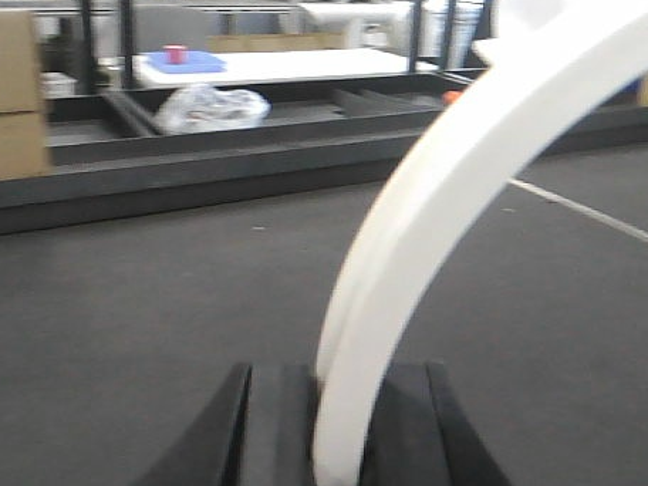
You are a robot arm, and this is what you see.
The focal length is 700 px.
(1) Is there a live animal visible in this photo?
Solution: No, there is no live animal visible in the photo.
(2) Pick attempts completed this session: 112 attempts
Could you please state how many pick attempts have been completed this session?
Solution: A total of 112 attempts have been completed this session.
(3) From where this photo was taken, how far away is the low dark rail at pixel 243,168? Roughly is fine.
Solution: 43 inches from the camera.
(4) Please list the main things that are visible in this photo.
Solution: The photo shows a curved white object, a dark flat surface, black rails, brown cardboard, a crumpled clear plastic bag, and a red item on something blue.
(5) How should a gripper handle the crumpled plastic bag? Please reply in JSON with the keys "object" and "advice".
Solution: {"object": "crumpled plastic bag", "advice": "Pinch a gathered fold firmly and lift slowly, keeping loose material clear of the rails."}
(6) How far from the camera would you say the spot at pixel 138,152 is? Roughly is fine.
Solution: Around 49 inches.
